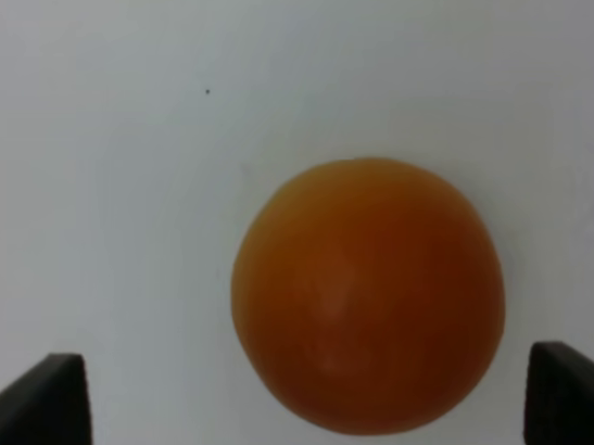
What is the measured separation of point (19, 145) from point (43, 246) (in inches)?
1.18

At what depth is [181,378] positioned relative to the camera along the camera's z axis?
200 mm

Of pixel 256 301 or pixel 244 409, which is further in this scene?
pixel 244 409

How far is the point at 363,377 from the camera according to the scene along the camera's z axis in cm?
13.9

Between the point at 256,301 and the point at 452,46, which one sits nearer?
the point at 256,301

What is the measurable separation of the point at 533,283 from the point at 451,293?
0.176 feet

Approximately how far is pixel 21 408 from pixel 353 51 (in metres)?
0.118

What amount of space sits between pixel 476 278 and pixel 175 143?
8.8 centimetres

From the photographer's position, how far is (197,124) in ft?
0.587

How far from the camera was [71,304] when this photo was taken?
0.640 ft

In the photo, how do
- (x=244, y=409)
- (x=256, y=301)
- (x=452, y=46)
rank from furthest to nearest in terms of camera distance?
(x=244, y=409) > (x=452, y=46) > (x=256, y=301)

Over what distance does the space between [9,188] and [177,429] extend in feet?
0.290

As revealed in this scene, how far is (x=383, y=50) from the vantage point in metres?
0.171

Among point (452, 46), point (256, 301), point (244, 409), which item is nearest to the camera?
point (256, 301)

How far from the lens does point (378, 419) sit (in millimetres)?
144

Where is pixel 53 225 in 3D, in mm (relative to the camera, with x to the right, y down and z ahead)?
(-70, 1, 189)

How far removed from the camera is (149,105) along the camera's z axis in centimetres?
17.8

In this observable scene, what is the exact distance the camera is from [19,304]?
0.196m

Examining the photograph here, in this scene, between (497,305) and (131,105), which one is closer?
(497,305)

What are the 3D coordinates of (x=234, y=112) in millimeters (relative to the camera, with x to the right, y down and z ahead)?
(-17, -30, 178)

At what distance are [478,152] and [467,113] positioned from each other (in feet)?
0.036

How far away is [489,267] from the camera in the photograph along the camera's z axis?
0.502ft

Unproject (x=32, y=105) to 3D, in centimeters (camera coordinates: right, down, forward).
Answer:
(-7.3, -3.2, 17.9)
